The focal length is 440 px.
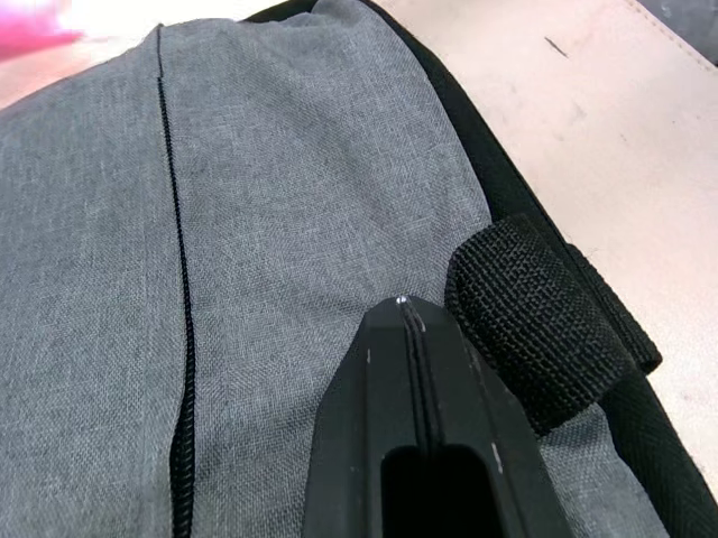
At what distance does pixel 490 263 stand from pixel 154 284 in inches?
2.93

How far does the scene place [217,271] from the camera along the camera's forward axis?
101mm

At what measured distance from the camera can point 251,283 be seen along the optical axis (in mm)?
100

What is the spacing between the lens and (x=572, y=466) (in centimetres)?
8.0

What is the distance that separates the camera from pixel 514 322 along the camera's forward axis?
3.25 inches

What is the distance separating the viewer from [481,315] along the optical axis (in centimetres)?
8.6

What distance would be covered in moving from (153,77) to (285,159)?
5.7 cm

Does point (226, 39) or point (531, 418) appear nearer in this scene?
point (531, 418)

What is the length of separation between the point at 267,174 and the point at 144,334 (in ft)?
0.16

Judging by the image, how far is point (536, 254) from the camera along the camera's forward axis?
0.09 meters

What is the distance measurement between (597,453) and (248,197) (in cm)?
9.4

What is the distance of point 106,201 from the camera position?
0.385ft

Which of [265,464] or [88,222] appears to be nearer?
[265,464]

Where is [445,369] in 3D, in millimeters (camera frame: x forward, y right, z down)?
(67, 13, 15)

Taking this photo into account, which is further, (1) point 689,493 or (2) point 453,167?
(2) point 453,167

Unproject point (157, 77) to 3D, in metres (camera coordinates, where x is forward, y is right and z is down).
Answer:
(0.137, -0.063, -0.060)

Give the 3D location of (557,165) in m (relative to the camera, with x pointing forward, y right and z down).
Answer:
(0.126, 0.056, -0.030)

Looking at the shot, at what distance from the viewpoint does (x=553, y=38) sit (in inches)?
5.56

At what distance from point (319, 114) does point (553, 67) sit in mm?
76

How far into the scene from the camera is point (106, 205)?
117mm

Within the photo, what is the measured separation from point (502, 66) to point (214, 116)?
0.09 metres
